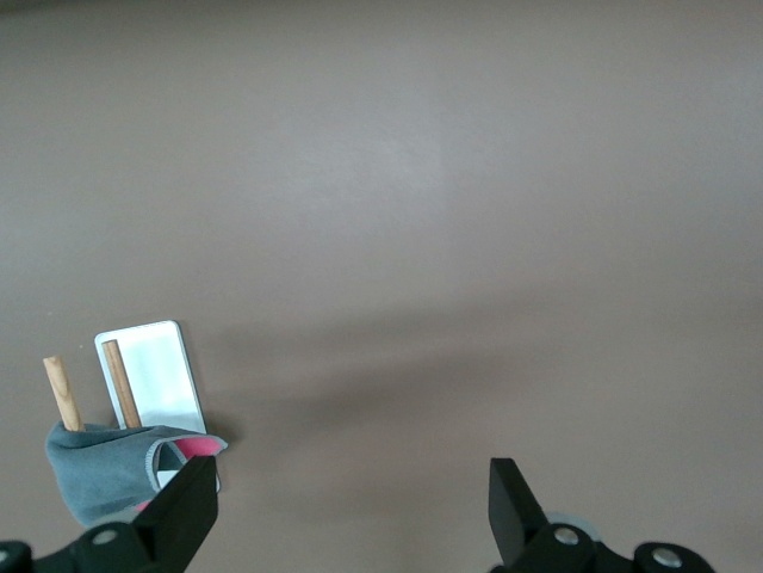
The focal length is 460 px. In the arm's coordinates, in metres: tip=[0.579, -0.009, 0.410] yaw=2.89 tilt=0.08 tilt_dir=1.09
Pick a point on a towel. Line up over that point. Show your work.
Towel: pixel (107, 468)
Going straight down, the gripper lands at: (383, 286)
Error right in the image ≈ -0.272 m
Error up in the image ≈ -0.154 m
Image right, in the arm's axes = (cos(yaw), sin(yaw)) = (cos(2.89), sin(2.89)) = (-0.969, 0.249)
Image up, in the arm's axes = (-sin(yaw), cos(yaw)) = (-0.249, -0.969)
Move = error right × image right + error up × image up = -0.272 × (-0.969, 0.249) + (-0.154) × (-0.249, -0.969) = (0.302, 0.081) m
Target = tip + move = (0.579, -0.009) + (0.302, 0.081) = (0.881, 0.072) m
Distance to move = √(0.302² + 0.081²) = 0.313 m
Already lined up (within 0.02 m)? 0.313 ≥ 0.02, so no
